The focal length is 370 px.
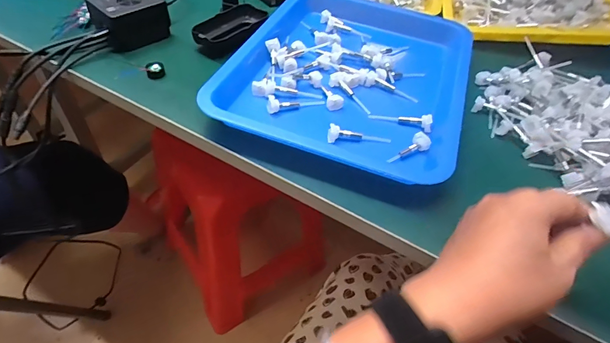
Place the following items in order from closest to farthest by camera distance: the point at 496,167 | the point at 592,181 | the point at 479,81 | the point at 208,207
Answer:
the point at 592,181 < the point at 496,167 < the point at 479,81 < the point at 208,207

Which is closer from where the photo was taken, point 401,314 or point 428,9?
point 401,314

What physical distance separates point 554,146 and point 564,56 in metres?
0.211

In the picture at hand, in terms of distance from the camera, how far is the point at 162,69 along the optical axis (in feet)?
1.461

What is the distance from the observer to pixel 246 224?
1013 mm

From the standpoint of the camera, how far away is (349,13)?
56.2 cm

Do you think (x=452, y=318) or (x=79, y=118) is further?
(x=79, y=118)

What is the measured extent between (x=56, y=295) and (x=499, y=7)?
110.7 centimetres

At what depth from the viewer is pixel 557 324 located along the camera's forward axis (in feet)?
0.955

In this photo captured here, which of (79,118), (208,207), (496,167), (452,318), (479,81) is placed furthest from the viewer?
(79,118)

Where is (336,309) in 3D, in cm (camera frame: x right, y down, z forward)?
(4.3, 19.0, 51.4)

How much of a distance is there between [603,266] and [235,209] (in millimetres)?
528

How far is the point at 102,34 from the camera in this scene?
45.1cm

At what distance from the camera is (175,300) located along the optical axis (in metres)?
0.982

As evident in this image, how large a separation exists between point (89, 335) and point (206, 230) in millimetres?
522

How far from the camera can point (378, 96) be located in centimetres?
46.4

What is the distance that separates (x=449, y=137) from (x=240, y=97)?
0.229m

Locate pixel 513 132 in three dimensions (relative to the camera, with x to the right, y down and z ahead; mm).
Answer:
(226, -42, 411)

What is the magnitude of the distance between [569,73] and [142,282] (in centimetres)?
100.5

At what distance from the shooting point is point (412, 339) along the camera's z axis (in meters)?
0.200

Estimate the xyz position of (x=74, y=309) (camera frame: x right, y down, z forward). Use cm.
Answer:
(-54.1, 32.4, 86.0)

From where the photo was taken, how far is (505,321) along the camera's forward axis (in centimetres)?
21.1

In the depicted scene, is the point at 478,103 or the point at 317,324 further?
the point at 317,324
